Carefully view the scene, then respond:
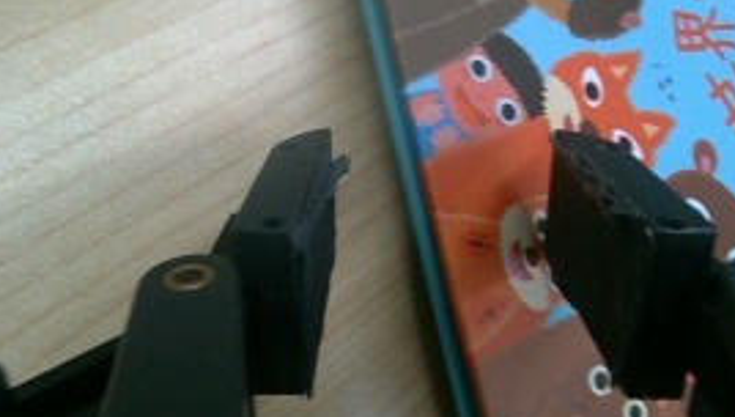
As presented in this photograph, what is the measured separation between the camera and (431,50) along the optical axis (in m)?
0.103

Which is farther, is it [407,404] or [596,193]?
[407,404]

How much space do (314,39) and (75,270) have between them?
0.203ft

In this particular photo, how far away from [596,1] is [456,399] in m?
0.091

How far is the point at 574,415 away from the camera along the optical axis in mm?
105

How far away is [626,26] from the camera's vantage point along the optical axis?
13.3 centimetres

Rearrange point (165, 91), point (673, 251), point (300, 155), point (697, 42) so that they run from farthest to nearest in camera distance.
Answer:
point (697, 42)
point (165, 91)
point (300, 155)
point (673, 251)

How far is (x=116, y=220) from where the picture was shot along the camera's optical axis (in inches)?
4.06

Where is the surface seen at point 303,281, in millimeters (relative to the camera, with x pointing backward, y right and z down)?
(-73, -8, 9)

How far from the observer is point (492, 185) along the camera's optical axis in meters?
0.103

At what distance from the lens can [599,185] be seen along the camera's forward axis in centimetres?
8.1

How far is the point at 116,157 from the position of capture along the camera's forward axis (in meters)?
0.104

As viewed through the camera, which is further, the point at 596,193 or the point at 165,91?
the point at 165,91

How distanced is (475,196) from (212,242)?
0.156ft

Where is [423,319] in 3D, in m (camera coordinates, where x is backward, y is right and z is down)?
(-0.122, 0.011, 0.022)

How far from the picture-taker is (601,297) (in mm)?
82

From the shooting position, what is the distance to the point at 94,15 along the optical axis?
10.6 cm

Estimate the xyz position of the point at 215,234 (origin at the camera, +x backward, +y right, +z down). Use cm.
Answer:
(-10.9, -2.7, 0.5)

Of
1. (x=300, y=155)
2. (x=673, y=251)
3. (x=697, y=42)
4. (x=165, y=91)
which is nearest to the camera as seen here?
(x=673, y=251)

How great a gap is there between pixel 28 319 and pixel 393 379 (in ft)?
0.211

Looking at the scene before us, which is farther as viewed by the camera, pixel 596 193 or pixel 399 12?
pixel 399 12

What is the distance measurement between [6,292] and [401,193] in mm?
72

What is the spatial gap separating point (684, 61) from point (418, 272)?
79 mm
